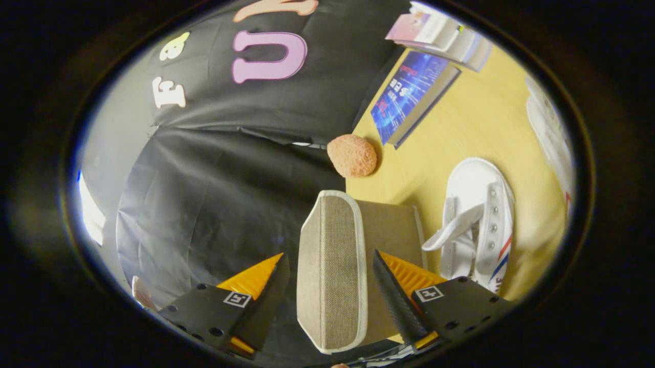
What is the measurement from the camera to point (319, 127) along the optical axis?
0.74 metres

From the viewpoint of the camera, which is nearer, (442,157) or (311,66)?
(442,157)

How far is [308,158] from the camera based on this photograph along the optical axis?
78.9cm

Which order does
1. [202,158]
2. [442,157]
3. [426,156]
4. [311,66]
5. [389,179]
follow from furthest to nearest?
[202,158], [311,66], [389,179], [426,156], [442,157]

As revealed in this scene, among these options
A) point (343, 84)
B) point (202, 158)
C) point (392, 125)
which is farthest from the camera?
point (202, 158)

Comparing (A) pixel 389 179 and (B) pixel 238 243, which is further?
(B) pixel 238 243

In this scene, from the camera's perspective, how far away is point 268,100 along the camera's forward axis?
604 millimetres

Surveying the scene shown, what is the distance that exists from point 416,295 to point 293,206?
2.061 feet

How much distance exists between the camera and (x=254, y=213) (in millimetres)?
603

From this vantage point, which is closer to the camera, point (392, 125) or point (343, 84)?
point (392, 125)

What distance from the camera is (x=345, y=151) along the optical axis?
0.43 meters

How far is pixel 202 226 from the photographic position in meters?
0.52

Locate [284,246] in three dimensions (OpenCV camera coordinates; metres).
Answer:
(-0.179, 0.240, 0.580)

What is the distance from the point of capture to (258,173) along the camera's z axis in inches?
27.16

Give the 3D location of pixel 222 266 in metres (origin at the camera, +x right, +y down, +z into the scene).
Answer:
(-0.408, 0.325, 0.468)

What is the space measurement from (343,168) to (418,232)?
0.28 metres

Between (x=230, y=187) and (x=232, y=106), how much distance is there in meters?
0.45

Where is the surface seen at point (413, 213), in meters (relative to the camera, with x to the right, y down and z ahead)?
(0.138, 0.045, 0.259)

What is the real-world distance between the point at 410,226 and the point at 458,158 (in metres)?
0.14

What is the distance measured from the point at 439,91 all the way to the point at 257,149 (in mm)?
766

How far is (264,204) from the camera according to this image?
0.63 m

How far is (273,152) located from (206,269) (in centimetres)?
67.0

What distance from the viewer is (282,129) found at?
0.74 m
